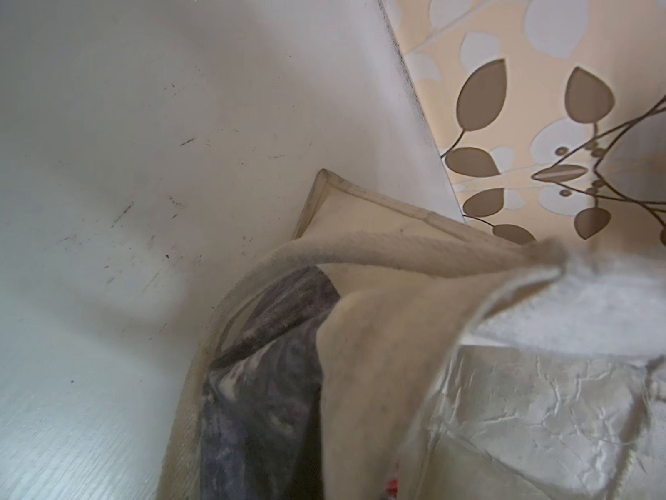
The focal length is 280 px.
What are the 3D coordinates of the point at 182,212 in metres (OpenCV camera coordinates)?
(-0.115, -0.027, 0.215)

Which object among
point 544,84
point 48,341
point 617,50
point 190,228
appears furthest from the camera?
point 544,84

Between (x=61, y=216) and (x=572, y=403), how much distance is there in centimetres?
37.7

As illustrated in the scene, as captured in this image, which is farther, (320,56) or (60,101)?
(320,56)

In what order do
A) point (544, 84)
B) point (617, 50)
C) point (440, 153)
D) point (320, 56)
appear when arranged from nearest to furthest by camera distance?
point (320, 56)
point (617, 50)
point (544, 84)
point (440, 153)

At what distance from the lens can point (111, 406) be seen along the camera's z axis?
18.7cm

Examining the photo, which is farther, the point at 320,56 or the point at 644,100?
the point at 644,100

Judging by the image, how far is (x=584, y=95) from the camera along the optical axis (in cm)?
38.4

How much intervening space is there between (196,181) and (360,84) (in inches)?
9.86

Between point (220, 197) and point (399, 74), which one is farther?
point (399, 74)

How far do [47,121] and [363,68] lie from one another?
324mm

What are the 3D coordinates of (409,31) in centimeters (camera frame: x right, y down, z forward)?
(11.8, -31.4, 42.6)

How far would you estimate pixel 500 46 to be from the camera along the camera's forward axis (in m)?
0.387

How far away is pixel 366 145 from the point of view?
37.1 cm

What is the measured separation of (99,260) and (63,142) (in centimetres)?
6.8

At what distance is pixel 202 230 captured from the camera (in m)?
0.225

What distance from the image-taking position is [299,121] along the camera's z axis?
0.292 m

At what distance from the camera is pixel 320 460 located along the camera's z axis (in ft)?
0.209

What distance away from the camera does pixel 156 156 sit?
0.202 meters

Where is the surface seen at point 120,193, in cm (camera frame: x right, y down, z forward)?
(-14.2, -3.6, 18.8)

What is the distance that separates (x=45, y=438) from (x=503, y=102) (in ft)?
2.005

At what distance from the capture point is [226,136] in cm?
23.8

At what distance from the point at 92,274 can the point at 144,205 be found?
0.052 metres
